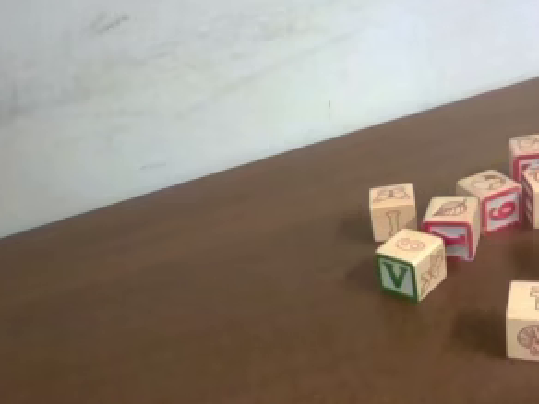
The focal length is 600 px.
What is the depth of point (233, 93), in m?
0.587
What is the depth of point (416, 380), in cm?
31.7
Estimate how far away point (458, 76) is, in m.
0.595
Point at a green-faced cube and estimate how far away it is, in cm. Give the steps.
Position in the image: (410, 255)
Edge pixels: (377, 264), (445, 264)
Size in the image = 445 - 377 = 68 px
True size ≈ 4.1 cm
Distance = focal length * true size / size in the image = 600 * 4.1 / 68 = 36.2 cm
